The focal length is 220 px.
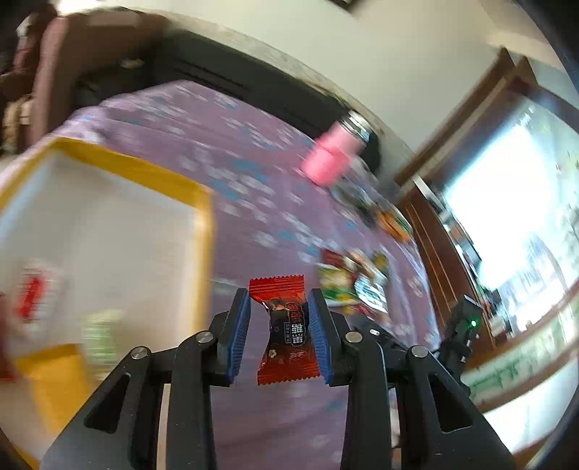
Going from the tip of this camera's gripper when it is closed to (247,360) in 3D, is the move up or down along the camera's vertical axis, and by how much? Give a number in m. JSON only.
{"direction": "down", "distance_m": 0.082}

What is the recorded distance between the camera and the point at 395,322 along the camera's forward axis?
1.131ft

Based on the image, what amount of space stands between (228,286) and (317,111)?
145.5 cm

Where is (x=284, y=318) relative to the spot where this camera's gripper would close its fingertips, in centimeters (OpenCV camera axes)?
(0.3, 0.7, -2.0)

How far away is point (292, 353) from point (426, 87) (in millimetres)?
2021

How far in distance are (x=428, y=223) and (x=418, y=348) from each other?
1.34 m

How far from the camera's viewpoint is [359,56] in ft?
3.74

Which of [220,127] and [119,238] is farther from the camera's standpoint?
[220,127]

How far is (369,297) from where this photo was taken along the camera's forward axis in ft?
1.05

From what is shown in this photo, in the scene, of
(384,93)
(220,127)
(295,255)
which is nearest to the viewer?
(295,255)

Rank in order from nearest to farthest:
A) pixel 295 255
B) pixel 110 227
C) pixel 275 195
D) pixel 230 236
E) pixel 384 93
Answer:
pixel 110 227
pixel 230 236
pixel 295 255
pixel 275 195
pixel 384 93

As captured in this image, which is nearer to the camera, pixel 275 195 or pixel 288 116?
pixel 275 195

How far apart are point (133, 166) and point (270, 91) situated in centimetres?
134.3

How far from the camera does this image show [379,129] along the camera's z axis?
152.2 centimetres

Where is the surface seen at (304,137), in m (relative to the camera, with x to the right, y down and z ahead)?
(0.077, -0.301, 0.627)

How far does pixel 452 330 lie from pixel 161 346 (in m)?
0.30

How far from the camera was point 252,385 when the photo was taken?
172 mm

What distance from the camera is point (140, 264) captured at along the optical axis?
0.18m

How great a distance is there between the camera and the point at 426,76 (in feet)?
3.64

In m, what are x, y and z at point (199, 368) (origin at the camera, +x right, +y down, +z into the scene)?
(-0.025, 0.041, 0.059)

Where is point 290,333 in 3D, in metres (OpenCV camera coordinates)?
(0.006, 0.050, 0.108)

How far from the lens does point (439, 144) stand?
127.0cm

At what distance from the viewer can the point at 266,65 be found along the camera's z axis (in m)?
1.16

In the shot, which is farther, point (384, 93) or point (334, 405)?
point (384, 93)

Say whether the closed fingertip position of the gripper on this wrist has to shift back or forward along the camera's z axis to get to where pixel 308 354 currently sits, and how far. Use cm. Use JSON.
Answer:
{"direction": "back", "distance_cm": 2.7}

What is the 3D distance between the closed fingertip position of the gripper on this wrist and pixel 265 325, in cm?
11.0

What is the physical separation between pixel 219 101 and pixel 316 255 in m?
0.50
